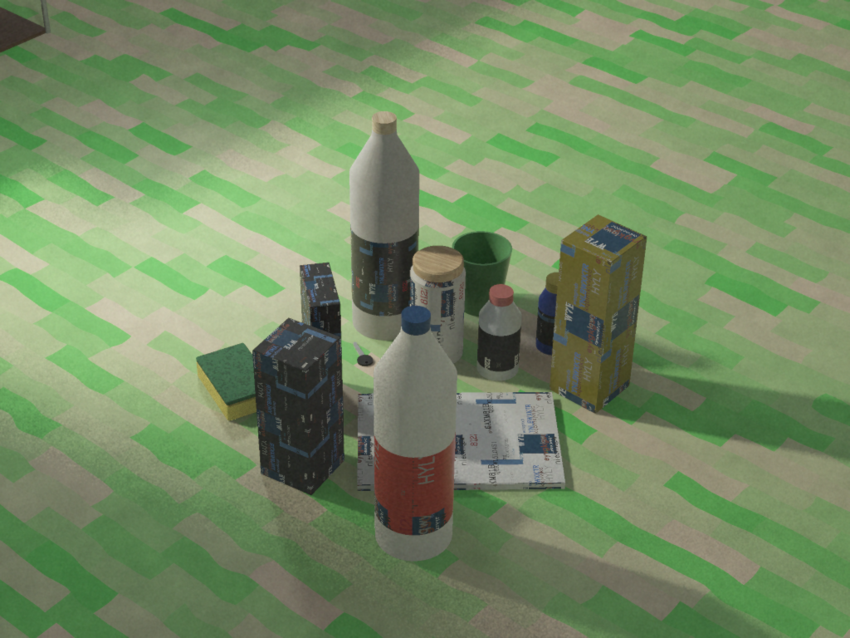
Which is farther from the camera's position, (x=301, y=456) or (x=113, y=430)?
(x=113, y=430)

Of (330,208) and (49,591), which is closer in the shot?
(49,591)

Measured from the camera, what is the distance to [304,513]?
1.79m

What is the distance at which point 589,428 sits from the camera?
191.5 cm

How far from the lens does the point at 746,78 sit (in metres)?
2.64

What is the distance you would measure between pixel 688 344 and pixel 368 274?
0.43 meters

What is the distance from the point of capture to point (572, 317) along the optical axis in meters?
1.88

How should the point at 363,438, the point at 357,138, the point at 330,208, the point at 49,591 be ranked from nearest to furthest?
the point at 49,591 < the point at 363,438 < the point at 330,208 < the point at 357,138

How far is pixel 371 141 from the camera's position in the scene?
1909 mm

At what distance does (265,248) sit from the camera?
2.22m

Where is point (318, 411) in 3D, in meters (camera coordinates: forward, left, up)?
(1.758, 0.121, -0.105)

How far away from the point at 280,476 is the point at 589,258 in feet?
1.46

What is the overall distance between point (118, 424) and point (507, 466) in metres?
0.48

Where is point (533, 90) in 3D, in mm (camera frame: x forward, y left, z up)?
(2601, -181, 383)

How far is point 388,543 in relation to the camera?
5.676ft

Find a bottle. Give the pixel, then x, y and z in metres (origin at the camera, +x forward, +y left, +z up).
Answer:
[383,229], at (1.945, 0.053, 0.112)

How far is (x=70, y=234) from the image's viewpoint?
2.24m

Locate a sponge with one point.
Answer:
(229,380)

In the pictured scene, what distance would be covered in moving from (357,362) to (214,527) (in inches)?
13.36
